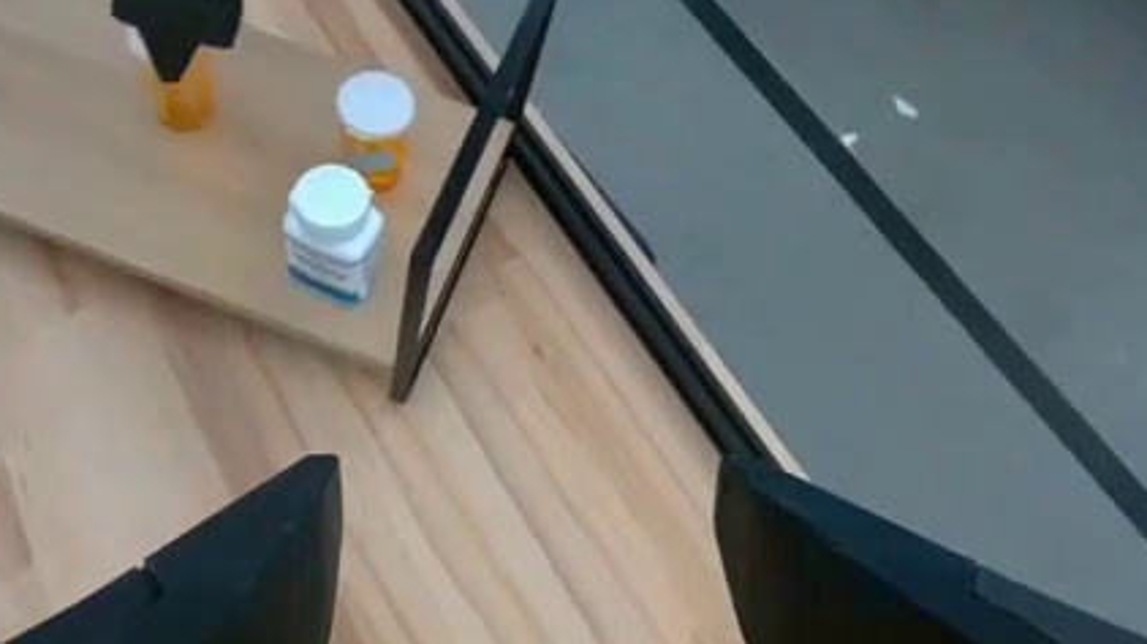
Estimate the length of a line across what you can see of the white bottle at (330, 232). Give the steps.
Real span ≈ 5.2 cm
Edges: (283, 223), (379, 242)
Span in pixels = √((379 - 283)² + (242 - 223)²) = 98 px
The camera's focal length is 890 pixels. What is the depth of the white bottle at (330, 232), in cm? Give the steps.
Distance from the camera = focal length · real span / span in pixels = 890 · 5.2 / 98 = 47.2 cm
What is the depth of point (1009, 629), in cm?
6.4
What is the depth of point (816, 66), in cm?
188.8
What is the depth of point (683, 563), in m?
0.527
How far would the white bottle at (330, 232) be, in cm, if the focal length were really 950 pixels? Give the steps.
Distance from the camera = focal length · real span / span in pixels = 950 · 5.2 / 98 = 50.4 cm
